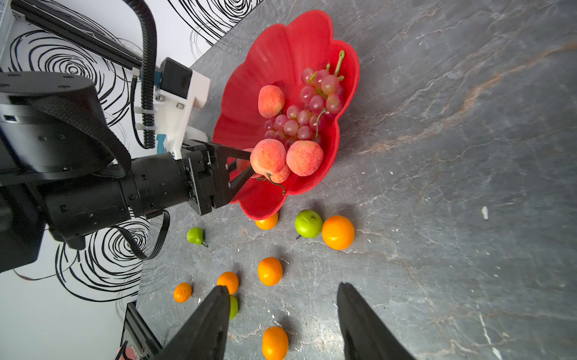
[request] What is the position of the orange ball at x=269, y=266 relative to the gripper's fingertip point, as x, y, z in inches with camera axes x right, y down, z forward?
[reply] (-0.6, 2.1, 6.2)
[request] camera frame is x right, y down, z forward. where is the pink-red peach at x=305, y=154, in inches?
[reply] (1.0, -1.0, 8.5)
